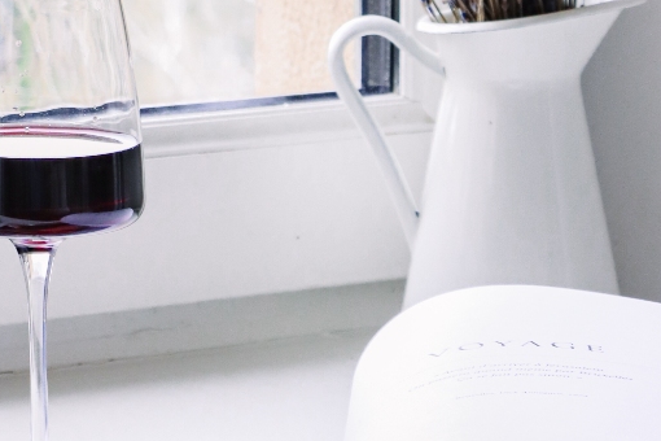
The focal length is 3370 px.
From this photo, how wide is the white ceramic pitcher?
approximately 0.4 ft

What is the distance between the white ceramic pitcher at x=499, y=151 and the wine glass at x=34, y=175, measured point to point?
approximately 0.8 ft

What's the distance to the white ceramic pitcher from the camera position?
approximately 4.7 ft

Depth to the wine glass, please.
approximately 4.2 ft

